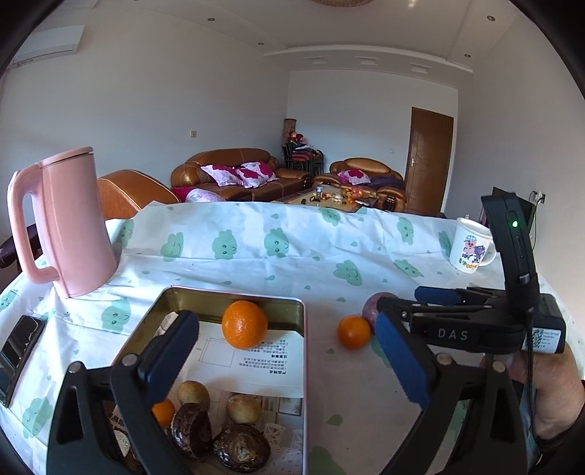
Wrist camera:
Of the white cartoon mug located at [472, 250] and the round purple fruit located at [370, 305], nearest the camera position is the round purple fruit.
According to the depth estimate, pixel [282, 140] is 4.33 metres from the camera.
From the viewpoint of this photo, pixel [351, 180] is 3.33 metres away.
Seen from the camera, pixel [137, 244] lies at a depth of 0.35 metres.
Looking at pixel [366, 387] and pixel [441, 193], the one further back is pixel [441, 193].
